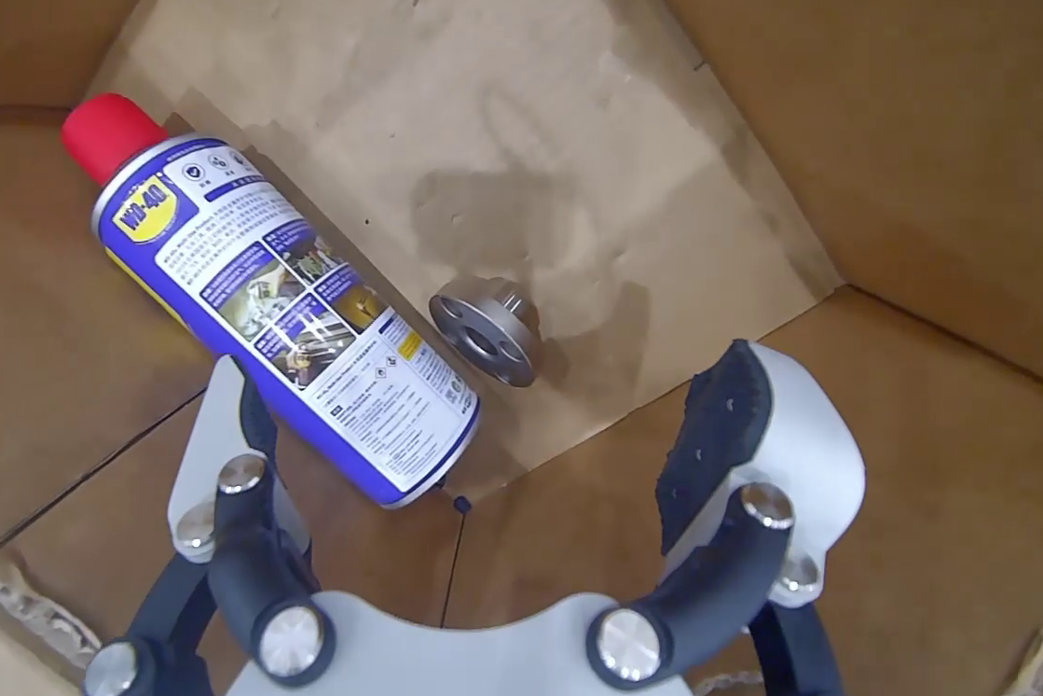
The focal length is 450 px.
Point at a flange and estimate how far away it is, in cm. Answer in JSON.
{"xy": [487, 335], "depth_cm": 17.8}
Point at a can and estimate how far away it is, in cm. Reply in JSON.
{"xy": [273, 299], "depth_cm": 15.6}
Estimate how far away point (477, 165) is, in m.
0.185
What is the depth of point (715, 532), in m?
0.072
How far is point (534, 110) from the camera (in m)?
0.174
